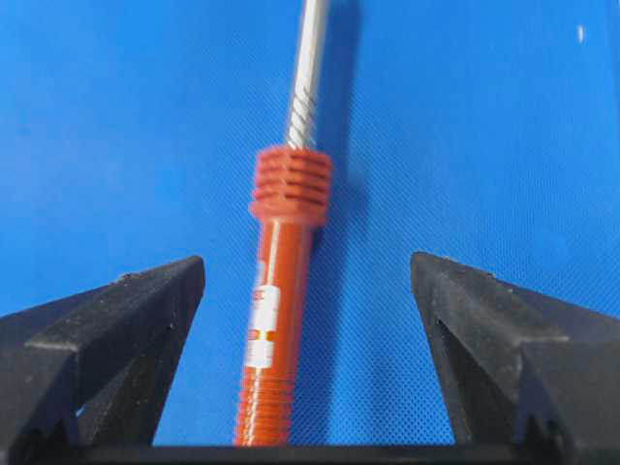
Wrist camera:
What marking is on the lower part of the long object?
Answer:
There is small white printing on its lower part.
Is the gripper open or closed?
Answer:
The gripper is open.
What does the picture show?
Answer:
A long tool with an orange-red handle and a metal shaft lies on a blue surface between two dark gripper fingers.
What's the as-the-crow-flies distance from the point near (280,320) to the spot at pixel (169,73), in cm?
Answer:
about 10.3 centimetres
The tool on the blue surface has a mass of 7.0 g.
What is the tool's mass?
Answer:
The tool's mass is 7.0 g.
